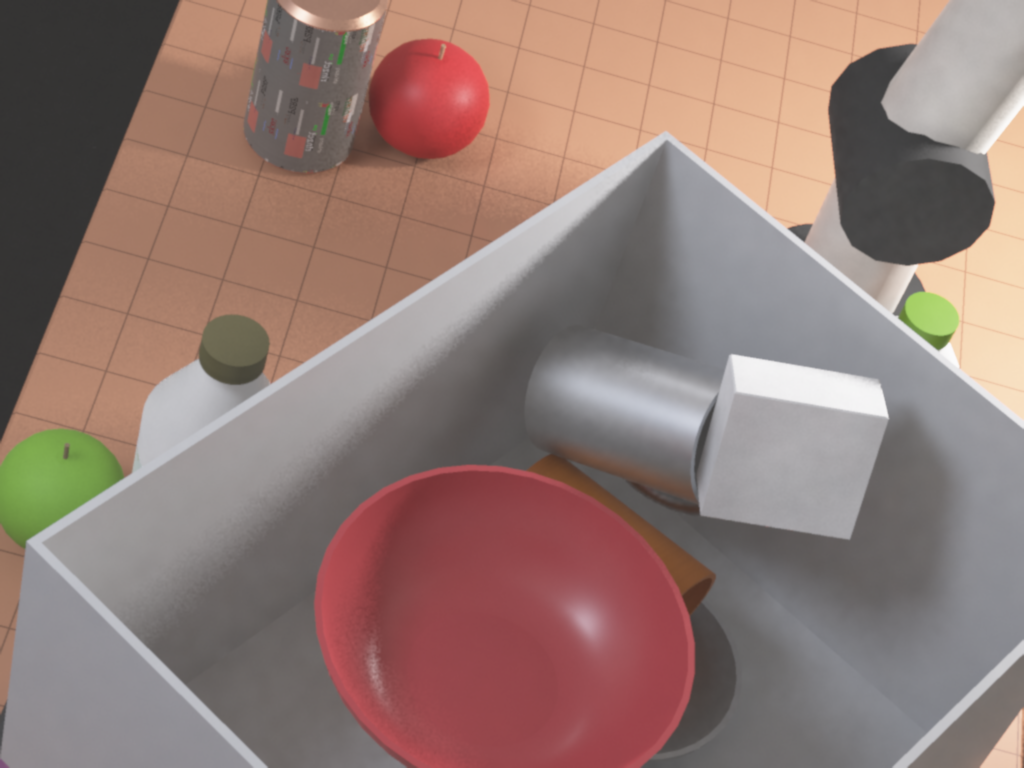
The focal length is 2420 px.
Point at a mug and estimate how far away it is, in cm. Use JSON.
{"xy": [624, 412], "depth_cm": 114.9}
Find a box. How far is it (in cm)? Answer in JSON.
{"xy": [791, 447], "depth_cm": 110.7}
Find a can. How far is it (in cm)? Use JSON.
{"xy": [311, 81], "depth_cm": 135.6}
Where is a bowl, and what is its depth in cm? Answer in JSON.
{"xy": [502, 625], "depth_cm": 108.1}
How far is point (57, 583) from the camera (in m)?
0.949
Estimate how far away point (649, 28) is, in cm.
157.1
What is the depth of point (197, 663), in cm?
117.1
